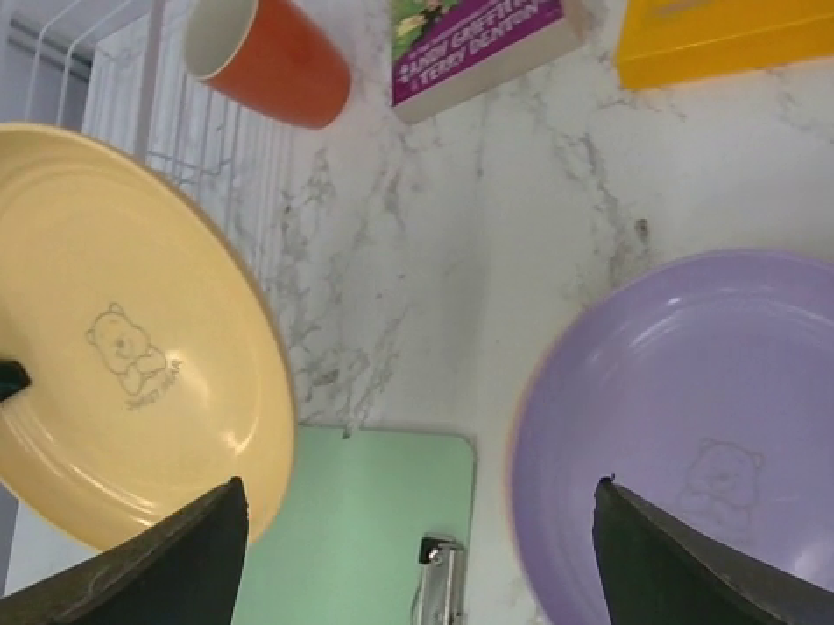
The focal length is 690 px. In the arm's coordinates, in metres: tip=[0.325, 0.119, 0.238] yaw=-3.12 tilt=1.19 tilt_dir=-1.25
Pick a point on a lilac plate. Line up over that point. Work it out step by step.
Lilac plate: pixel (759, 393)
Going straight down, the gripper lands at: (706, 530)
Error right in the picture ≈ 0.030 m
Error up in the picture ≈ 0.061 m
Picture right, in the arm's axes = (cos(yaw), sin(yaw)) = (cos(-3.12), sin(-3.12)) = (-1.000, -0.022)
Picture up, in the arm's axes = (-sin(yaw), cos(yaw)) = (0.022, -1.000)
Move = error right · picture right + error up · picture up = 0.030 · (-1.000, -0.022) + 0.061 · (0.022, -1.000) = (-0.029, -0.062) m
New position = tip + move = (0.325, 0.119) + (-0.029, -0.062) = (0.296, 0.057) m
Distance to move = √((-0.029)² + (-0.062)²) = 0.068 m
Lined up before the move (within 0.02 m)? 0.068 ≥ 0.02, so no
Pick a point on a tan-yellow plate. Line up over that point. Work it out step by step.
Tan-yellow plate: pixel (55, 258)
Going straight down, the gripper lands at: (706, 530)
Error right in the picture ≈ -0.199 m
Error up in the picture ≈ 0.114 m
Picture right, in the arm's axes = (cos(yaw), sin(yaw)) = (cos(-3.12), sin(-3.12)) = (-1.000, -0.022)
Picture up, in the arm's axes = (-sin(yaw), cos(yaw)) = (0.022, -1.000)
Move = error right · picture right + error up · picture up = -0.199 · (-1.000, -0.022) + 0.114 · (0.022, -1.000) = (0.202, -0.110) m
New position = tip + move = (0.325, 0.119) + (0.202, -0.110) = (0.527, 0.009) m
Distance to move = √(0.202² + (-0.110)²) = 0.230 m
Lined up before the move (within 0.02 m)? 0.230 ≥ 0.02, so no
